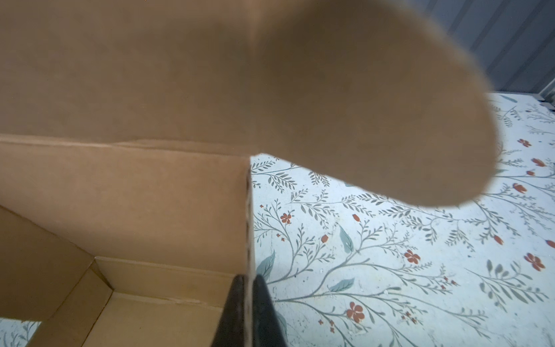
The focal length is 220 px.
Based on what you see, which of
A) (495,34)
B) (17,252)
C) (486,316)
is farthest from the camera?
(495,34)

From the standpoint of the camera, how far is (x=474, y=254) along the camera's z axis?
282 millimetres

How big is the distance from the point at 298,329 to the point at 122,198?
197mm

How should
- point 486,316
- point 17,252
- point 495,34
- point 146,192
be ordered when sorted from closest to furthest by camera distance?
point 146,192, point 17,252, point 486,316, point 495,34

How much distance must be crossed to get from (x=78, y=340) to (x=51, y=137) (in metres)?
0.185

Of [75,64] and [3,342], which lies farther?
[3,342]

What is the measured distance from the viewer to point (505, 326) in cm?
24.1

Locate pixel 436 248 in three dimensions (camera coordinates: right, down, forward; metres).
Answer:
(0.177, 0.078, 0.281)

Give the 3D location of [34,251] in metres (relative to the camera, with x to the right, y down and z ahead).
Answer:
(-0.139, 0.042, 0.114)

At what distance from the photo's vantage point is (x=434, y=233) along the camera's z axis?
0.292m

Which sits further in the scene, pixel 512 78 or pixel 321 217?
pixel 512 78

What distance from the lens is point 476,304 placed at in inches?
9.83

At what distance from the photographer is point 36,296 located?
4.78 inches

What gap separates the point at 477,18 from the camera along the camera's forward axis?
1.384 feet

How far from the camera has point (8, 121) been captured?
52 millimetres

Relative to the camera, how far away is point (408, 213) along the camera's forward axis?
12.05 inches

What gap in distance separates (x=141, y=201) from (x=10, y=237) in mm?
87

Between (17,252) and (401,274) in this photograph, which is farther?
(401,274)

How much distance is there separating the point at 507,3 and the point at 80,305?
0.681 metres

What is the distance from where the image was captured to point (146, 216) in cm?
9.6

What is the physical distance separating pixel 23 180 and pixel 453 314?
33.5 centimetres

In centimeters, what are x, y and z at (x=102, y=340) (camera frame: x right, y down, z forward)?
(-14.1, 12.5, 17.0)

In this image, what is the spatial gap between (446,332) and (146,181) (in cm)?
28.4
